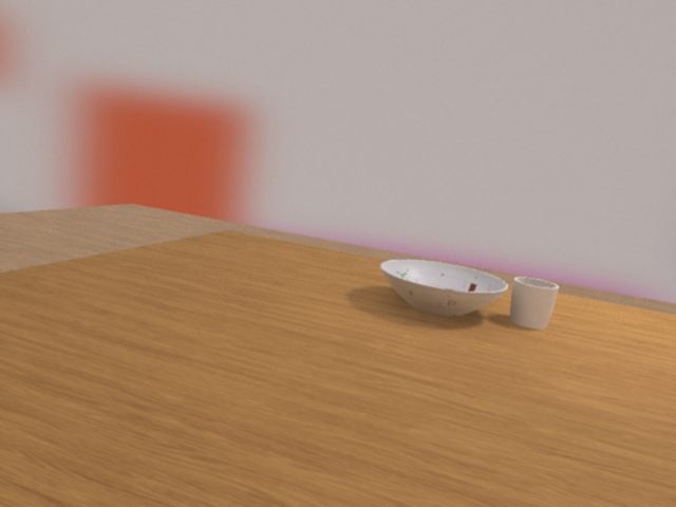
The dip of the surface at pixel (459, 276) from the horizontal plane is 51 degrees.
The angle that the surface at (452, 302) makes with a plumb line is 44 degrees.
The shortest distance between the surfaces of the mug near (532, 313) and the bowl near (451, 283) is 0.010m.
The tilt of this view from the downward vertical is 79 degrees.
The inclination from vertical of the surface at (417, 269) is 39 degrees.
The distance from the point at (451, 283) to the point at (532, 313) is 0.174m.
